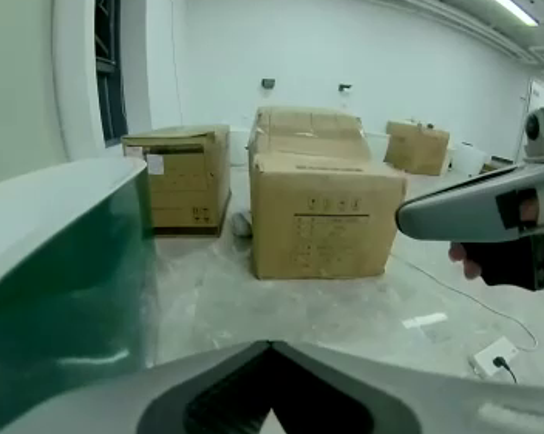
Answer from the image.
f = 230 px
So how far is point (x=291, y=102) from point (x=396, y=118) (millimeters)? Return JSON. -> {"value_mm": 1646}
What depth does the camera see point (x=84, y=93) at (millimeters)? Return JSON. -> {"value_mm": 891}
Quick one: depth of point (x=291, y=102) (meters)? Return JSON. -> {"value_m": 3.047}
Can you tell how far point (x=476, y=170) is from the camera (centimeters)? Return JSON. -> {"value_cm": 331.2}
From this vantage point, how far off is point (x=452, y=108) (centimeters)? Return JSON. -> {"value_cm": 320.4}
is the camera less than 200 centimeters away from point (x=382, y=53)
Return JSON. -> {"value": false}
